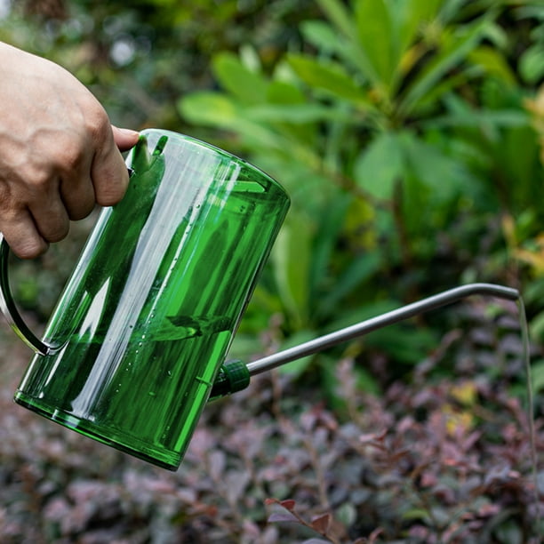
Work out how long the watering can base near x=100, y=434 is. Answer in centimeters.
10.1 centimeters
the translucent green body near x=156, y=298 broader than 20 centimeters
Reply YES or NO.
NO
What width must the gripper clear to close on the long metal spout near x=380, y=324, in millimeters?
7 millimeters
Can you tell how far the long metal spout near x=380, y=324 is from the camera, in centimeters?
65.7 centimeters
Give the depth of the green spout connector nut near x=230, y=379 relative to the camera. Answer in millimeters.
648 millimeters
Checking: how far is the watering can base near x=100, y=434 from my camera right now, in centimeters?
60.3 centimeters
